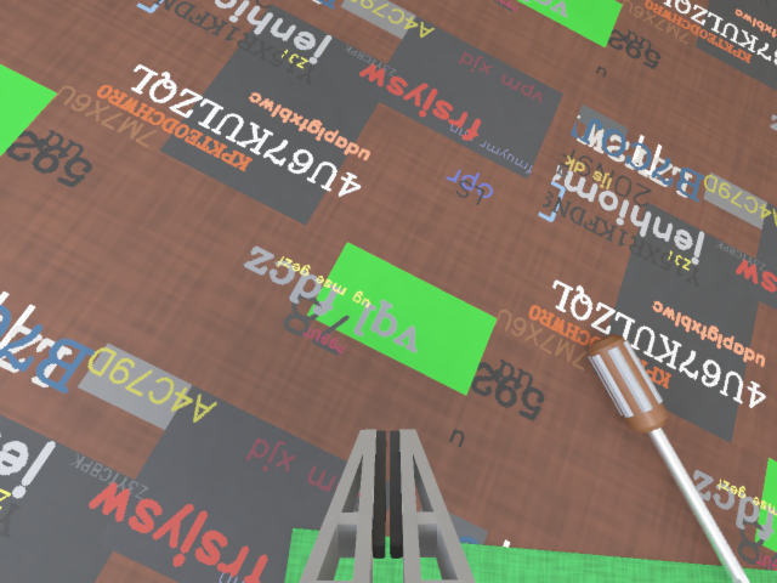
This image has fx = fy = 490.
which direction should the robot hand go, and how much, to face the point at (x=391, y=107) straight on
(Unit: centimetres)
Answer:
Right: 0 cm, up: 7 cm.
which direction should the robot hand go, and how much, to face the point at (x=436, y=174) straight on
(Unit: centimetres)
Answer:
Right: 3 cm, up: 3 cm.
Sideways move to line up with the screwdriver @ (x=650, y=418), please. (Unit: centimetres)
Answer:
Right: 12 cm.
